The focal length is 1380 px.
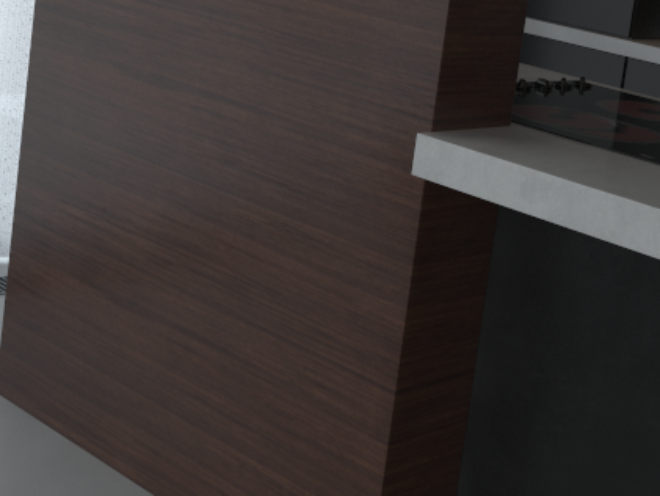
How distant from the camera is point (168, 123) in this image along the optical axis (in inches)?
94.1

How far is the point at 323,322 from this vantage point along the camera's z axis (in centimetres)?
216

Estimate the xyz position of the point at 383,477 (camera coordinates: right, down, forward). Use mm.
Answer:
(81, 332, 2097)

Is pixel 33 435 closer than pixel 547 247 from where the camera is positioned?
No

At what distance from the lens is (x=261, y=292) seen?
7.41 feet

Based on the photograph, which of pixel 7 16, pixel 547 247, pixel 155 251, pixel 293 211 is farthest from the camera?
pixel 7 16

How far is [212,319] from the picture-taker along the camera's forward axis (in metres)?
2.35

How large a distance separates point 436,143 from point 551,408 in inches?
17.9

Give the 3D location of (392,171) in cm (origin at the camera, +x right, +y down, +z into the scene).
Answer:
(9, -11, 202)

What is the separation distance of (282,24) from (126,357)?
71 centimetres

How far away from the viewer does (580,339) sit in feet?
6.64

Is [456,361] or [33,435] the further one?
[33,435]

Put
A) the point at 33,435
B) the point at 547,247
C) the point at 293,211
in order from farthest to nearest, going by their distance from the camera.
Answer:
1. the point at 33,435
2. the point at 293,211
3. the point at 547,247

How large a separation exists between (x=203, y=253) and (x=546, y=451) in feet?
2.16

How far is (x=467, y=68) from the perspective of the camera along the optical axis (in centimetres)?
197

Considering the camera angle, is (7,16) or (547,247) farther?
(7,16)

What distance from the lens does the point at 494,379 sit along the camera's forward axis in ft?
7.07

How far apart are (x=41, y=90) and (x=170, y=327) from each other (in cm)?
55

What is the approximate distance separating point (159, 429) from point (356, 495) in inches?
19.0

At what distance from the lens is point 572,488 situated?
207 centimetres

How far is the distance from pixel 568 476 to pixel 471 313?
28 cm

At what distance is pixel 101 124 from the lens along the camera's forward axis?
2.53 m

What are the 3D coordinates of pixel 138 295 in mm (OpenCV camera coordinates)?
(-328, 78, 2497)
